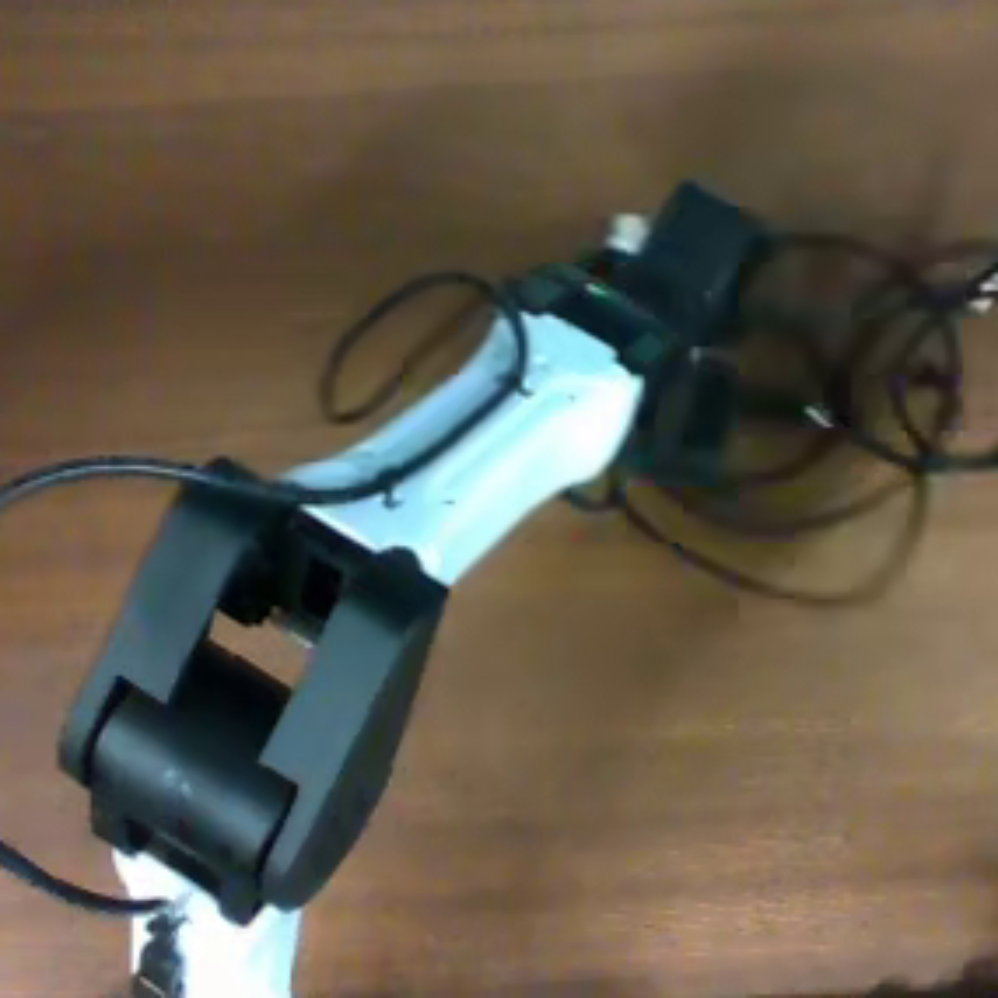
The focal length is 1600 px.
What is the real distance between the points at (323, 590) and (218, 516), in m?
0.05
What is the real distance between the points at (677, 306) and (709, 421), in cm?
13.1
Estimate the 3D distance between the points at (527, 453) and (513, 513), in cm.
2.4
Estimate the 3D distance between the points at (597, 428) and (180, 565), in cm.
18.5
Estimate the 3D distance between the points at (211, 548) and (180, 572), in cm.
1.4
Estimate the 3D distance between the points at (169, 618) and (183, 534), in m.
0.03
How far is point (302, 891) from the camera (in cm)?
50.7
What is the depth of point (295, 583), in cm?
52.7
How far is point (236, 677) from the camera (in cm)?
52.2
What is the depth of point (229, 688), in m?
0.52
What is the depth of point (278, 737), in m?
0.49
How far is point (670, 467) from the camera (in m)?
0.84
